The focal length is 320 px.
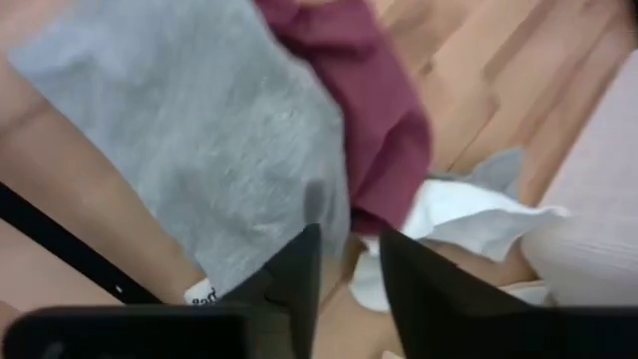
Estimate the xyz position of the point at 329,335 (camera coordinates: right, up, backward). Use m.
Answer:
(0.006, -0.117, -0.246)

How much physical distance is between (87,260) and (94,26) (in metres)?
0.124

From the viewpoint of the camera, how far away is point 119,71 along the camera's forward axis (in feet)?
0.531

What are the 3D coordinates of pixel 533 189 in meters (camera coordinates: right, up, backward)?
(0.228, -0.008, -0.344)

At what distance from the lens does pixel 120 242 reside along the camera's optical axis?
0.186 metres

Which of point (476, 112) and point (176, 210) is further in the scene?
point (476, 112)

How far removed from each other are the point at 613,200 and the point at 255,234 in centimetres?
31.4

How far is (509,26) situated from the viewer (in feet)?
1.053

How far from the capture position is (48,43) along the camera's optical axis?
0.163 m

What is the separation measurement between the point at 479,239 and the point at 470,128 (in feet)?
0.339

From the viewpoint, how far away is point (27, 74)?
15.8cm

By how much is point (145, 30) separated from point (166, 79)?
25mm

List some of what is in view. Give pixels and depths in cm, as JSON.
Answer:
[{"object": "maroon cloth", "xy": [374, 130], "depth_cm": 19.8}, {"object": "grey cloth", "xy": [199, 130], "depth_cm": 17.4}]

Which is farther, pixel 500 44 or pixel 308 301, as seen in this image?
pixel 500 44

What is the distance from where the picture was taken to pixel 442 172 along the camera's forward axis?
0.945 ft

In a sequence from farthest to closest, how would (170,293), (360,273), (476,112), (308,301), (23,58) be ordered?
(476,112) > (360,273) > (170,293) > (23,58) > (308,301)

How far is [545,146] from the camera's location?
0.352 metres

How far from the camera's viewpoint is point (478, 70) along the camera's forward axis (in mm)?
304
